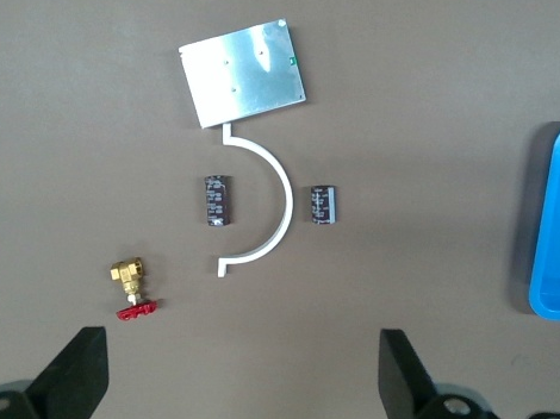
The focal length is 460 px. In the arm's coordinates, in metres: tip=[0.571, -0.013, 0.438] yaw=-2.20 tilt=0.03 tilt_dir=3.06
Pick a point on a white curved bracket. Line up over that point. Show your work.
White curved bracket: at (237, 142)
Where the gripper would land: (259, 190)
Offset right in the picture ≈ -0.025 m
Offset up in the picture ≈ 0.063 m
Picture right, in the arm's axes = (cos(yaw), sin(yaw)) = (cos(-2.20), sin(-2.20)) = (-0.589, -0.808)
Picture up, in the arm's axes = (-sin(yaw), cos(yaw)) = (0.808, -0.589)
Move = offset right × picture right + offset up × picture up = -0.025 × (-0.589, -0.808) + 0.063 × (0.808, -0.589) = (0.066, -0.017) m
Target = tip + move = (0.571, -0.013) + (0.066, -0.017) = (0.637, -0.030) m
Distance to move = √(0.066² + (-0.017)²) = 0.068 m
Already lined up (within 0.02 m)? 0.068 ≥ 0.02, so no
